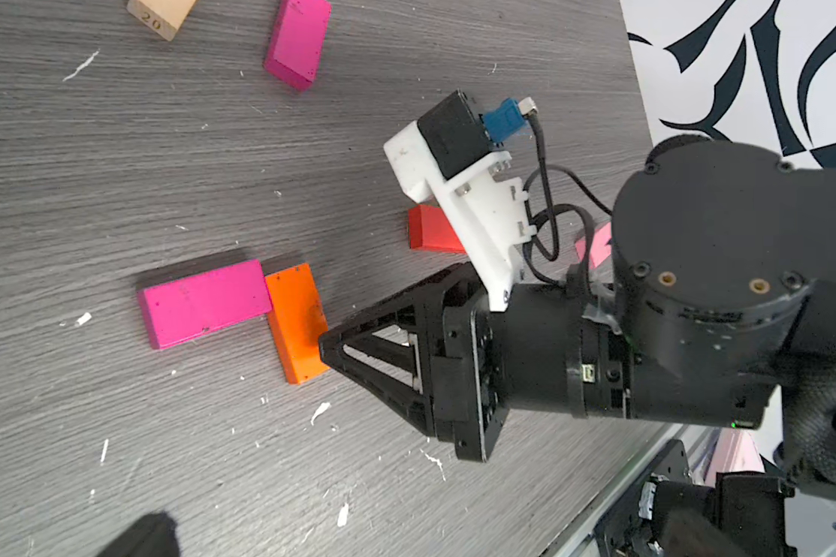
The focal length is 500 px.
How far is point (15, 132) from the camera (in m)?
0.227
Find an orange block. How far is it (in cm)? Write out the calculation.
Pixel: (297, 316)
Edge pixels: (282, 271), (314, 376)
Apparent size = √((314 - 282)² + (376 - 271)²) = 110 px
Physical size ≈ 5.9 cm
Depth = focal length × physical size / apparent size = 500 × 5.9 / 110 = 26.8 cm
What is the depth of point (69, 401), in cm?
22.4
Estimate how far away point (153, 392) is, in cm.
24.7
